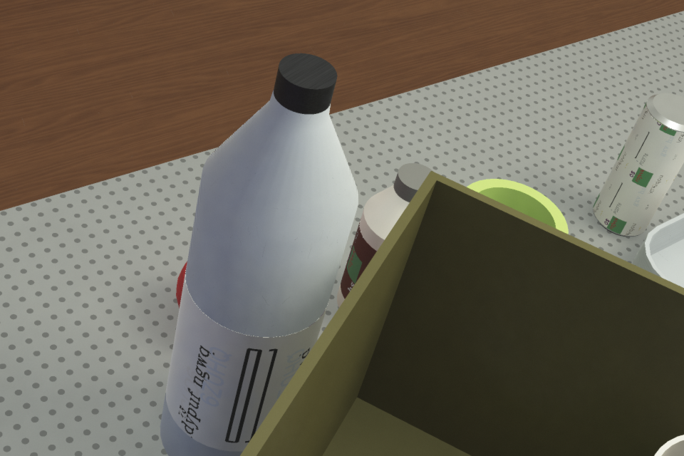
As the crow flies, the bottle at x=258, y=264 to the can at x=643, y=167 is forty-nine centimetres.
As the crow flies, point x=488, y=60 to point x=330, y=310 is one hundred seventy-eight centimetres.
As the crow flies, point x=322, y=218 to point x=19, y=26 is one hundred eighty-five centimetres.
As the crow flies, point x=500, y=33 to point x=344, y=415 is two hundred one centimetres.
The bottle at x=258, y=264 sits fifty-seven centimetres from the camera.
